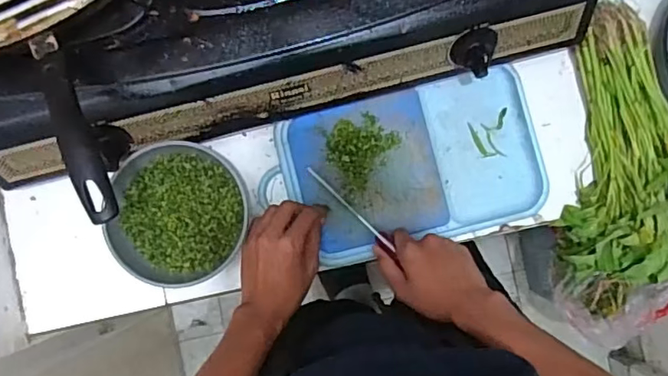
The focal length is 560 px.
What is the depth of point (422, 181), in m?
0.653
